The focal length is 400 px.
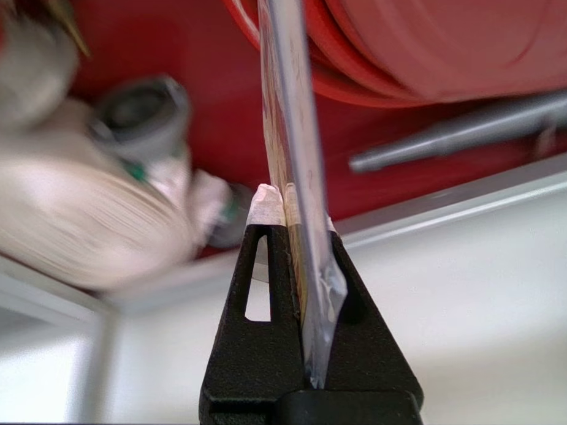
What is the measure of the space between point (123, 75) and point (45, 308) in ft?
1.078

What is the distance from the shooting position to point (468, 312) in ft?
1.455

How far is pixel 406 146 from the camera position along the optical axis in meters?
0.515

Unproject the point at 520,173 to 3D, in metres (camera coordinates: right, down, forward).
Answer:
(0.272, -0.045, 0.475)

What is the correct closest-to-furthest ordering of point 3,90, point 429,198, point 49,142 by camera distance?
1. point 3,90
2. point 49,142
3. point 429,198

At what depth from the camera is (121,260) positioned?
0.510 metres

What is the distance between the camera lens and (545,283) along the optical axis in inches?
16.89

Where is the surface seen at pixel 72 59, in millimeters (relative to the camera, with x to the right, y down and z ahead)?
(-180, -130, 323)

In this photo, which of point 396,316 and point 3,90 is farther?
point 396,316

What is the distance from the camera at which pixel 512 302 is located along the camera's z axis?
17.05 inches

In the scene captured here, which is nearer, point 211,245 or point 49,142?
point 49,142

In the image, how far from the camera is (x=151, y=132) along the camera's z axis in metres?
0.387

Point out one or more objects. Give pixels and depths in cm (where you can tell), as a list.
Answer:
- inspection card [287, 116]
- grey nozzle [471, 134]: 49.6 cm
- hose [60, 220]: 43.1 cm

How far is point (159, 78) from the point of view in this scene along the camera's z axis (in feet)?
1.377

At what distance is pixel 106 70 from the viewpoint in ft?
1.386

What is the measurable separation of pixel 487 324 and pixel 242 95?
379mm

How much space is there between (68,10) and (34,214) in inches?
8.47

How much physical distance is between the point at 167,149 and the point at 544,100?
16.50 inches
